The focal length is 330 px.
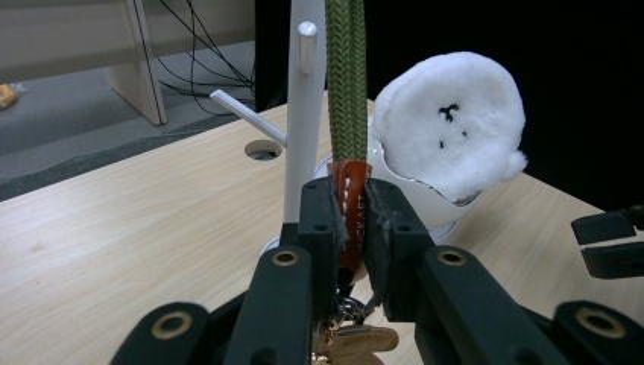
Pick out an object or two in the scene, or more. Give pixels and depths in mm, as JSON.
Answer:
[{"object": "keychain", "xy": [350, 206], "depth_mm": 99}]

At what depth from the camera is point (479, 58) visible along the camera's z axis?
283 mm

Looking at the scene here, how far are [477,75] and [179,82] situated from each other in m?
1.865

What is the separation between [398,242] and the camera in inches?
2.98

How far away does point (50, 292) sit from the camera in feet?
0.822

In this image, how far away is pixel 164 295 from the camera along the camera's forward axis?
0.852 ft

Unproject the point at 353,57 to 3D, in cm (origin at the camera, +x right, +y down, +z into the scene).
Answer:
(1.0, -3.9, 10.4)

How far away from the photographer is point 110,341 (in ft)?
0.750

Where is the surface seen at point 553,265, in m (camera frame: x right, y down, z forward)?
(0.238, 0.085, 0.332)

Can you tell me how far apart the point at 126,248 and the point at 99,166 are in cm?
124.3

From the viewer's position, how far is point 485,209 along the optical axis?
388 millimetres

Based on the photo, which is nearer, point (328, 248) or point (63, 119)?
point (328, 248)

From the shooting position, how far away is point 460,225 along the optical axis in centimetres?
36.1

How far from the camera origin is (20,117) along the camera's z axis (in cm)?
149.1

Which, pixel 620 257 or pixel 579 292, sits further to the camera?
pixel 579 292

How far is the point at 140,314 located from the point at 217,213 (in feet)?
0.379

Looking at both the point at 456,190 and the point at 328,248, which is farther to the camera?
the point at 456,190

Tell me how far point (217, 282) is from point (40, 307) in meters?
0.126
